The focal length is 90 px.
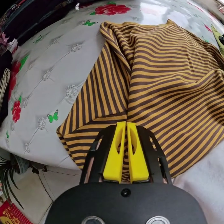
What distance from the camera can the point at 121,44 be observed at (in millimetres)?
155

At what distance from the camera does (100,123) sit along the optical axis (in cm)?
14.9

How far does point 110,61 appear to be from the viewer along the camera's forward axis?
15.8 cm

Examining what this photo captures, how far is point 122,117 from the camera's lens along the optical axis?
145 millimetres

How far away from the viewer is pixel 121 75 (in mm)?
155

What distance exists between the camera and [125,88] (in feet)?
0.501

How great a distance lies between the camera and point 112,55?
157 millimetres
